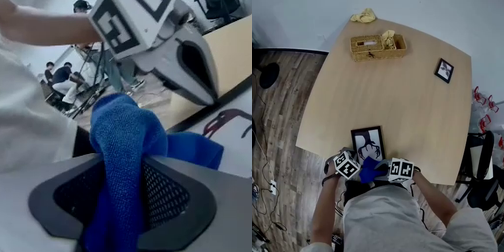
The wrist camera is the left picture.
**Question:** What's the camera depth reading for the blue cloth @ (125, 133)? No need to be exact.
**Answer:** 106 mm.

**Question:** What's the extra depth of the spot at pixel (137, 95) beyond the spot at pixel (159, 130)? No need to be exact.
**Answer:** 1924 mm.

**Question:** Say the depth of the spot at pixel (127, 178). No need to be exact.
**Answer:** 106 mm.

